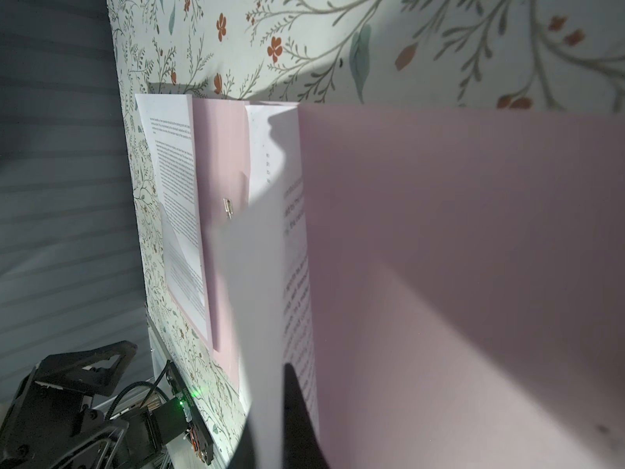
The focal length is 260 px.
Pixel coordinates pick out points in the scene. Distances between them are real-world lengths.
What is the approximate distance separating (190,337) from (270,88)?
40.9 cm

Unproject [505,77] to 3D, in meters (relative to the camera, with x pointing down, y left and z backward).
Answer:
(-0.052, -0.067, -0.101)

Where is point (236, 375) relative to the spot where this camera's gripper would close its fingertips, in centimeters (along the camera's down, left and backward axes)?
(11.3, 8.2, -22.4)

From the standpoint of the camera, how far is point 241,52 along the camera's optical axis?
19.4cm

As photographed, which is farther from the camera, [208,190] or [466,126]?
[208,190]

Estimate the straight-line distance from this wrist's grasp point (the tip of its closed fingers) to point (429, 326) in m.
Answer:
0.081

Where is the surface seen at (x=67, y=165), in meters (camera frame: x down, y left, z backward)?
(-0.130, 0.492, -0.468)

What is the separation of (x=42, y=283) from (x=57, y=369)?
477 mm

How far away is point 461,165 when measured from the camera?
0.113 meters

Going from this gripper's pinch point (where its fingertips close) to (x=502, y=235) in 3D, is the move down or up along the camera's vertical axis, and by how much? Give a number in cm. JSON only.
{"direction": "up", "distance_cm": 4.8}

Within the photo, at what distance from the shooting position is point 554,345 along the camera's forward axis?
10.6 cm

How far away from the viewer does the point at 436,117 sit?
4.56 inches

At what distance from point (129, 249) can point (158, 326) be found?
0.639 ft

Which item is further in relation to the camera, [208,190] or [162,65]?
[162,65]

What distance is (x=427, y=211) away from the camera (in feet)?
0.410

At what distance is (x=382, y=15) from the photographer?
0.123 m

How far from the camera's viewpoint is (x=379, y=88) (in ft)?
0.429

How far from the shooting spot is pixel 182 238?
364mm

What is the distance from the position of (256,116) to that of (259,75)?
27mm

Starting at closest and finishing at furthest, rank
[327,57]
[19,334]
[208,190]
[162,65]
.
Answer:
[327,57] < [208,190] < [162,65] < [19,334]

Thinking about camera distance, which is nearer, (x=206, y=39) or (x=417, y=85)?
(x=417, y=85)

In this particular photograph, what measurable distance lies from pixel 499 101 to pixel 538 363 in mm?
92

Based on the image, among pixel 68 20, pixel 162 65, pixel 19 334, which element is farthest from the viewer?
pixel 19 334

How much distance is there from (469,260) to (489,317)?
0.075ft

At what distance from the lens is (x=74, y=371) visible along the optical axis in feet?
0.685

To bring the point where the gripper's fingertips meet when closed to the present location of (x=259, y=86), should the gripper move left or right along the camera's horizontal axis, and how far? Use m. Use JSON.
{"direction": "left", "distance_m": 0.027}

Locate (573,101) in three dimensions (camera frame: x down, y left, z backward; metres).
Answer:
(-0.039, -0.080, -0.092)
